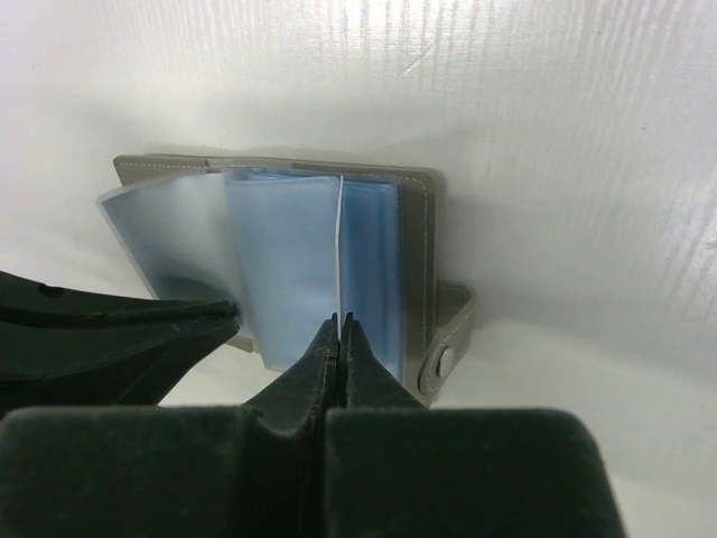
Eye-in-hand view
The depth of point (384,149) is 6.1 in.
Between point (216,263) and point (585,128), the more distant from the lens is point (216,263).
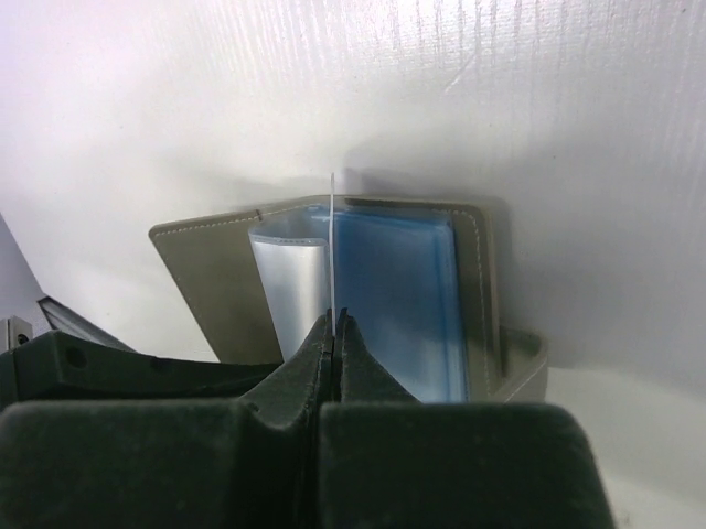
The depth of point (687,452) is 4.9 in.
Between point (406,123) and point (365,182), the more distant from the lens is point (365,182).
